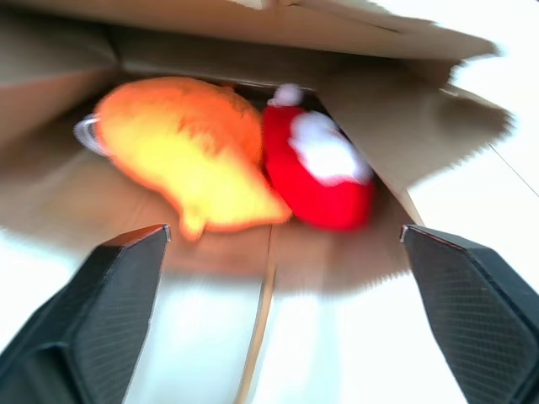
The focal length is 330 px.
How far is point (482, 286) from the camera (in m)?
0.065
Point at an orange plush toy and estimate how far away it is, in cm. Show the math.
Location: (182, 135)
Edges: (124, 85), (275, 222)
Size in pixels = sqrt((275 - 124)^2 + (222 - 85)^2) = 204 px
Real size: about 10.4 cm
Distance from the camera = focal length * real size / size in pixels = 330 * 10.4 / 204 = 16.8 cm
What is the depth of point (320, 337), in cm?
15.1
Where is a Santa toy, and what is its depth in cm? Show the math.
Location: (317, 170)
Edges: (278, 192), (344, 137)
Size in pixels = sqrt((344 - 278)^2 + (192 - 137)^2) = 86 px
Real size: about 4.5 cm
Distance from the camera = focal length * real size / size in pixels = 330 * 4.5 / 86 = 17.3 cm
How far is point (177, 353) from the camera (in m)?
0.144
